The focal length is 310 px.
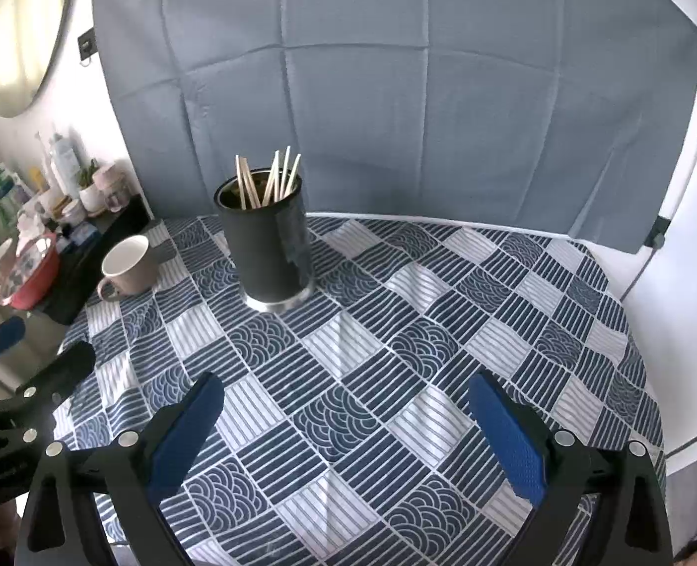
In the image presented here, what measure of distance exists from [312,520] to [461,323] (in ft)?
1.011

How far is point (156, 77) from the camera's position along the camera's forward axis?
365mm

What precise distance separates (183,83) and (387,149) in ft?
1.213

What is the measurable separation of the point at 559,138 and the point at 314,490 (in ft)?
1.982

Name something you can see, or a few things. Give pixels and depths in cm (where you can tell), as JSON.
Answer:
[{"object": "round table", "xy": [392, 336], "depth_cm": 38.6}, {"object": "black cylindrical holder", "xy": [267, 251], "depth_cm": 35.0}, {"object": "beige mug", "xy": [129, 266]}]

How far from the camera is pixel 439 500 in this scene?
0.241 m

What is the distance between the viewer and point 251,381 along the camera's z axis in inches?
13.52

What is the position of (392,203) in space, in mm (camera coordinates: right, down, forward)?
(80, -143, 533)

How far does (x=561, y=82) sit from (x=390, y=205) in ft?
1.252

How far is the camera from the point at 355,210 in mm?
553

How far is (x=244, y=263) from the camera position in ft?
1.205

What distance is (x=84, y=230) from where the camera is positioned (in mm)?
458

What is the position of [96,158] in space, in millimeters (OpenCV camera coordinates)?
(-582, -293, 482)

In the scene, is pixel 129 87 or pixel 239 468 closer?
pixel 239 468

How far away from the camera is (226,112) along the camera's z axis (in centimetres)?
42.4

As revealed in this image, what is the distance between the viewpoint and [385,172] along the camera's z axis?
487 mm

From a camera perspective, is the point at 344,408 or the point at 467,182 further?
the point at 467,182

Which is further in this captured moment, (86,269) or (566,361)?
(86,269)
